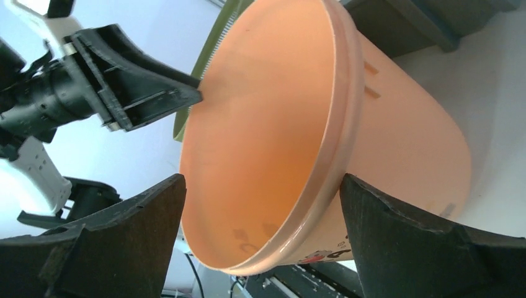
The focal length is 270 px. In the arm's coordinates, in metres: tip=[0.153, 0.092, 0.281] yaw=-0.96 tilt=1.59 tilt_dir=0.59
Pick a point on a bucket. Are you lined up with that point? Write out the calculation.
Bucket: at (267, 124)
Spot straight below the gripper: (488, 266)
Offset right in the image ≈ -0.066 m
Offset up in the image ≈ 0.129 m
Image right, in the arm's axes = (cos(yaw), sin(yaw)) = (cos(-0.96), sin(-0.96)) = (0.574, -0.819)
Image up, in the arm's axes = (-sin(yaw), cos(yaw)) = (0.819, 0.574)
Move = offset right * image right + offset up * image up = -0.066 * (0.574, -0.819) + 0.129 * (0.819, 0.574) = (0.068, 0.128) m
Target = tip + move = (0.153, 0.092) + (0.068, 0.128) = (0.221, 0.220) m
Length of the move = sqrt(0.068^2 + 0.128^2) = 0.145 m
Lined up (within 0.02 m)? 0.145 >= 0.02, so no
